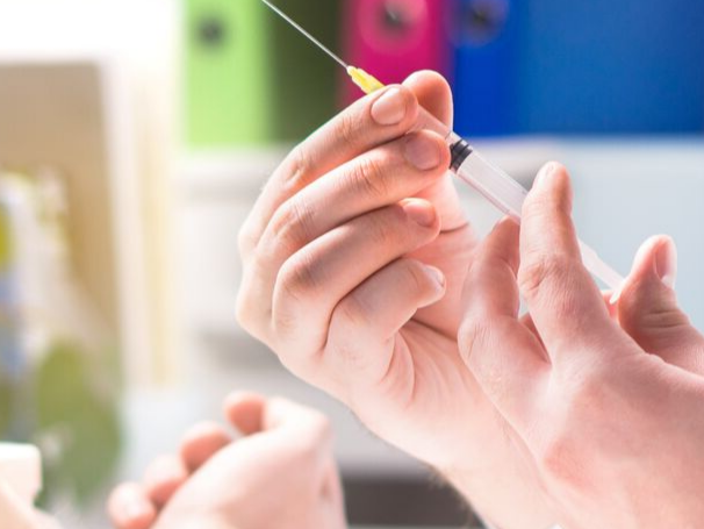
the syringe barrel physical width (centimetres) ... 1
